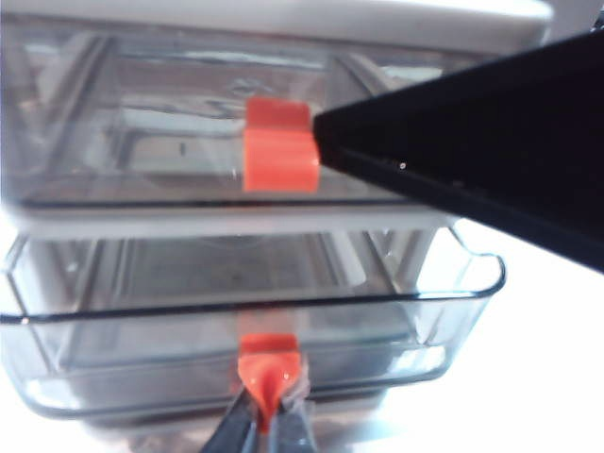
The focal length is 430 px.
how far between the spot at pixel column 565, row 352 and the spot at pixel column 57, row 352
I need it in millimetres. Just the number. 241
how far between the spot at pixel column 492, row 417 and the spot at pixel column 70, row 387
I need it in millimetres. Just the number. 173
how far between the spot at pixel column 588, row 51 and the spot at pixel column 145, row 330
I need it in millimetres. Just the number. 128
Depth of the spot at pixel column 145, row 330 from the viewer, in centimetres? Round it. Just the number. 13
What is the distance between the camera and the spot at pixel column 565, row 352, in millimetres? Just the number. 234
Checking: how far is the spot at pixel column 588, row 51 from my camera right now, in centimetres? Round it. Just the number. 7
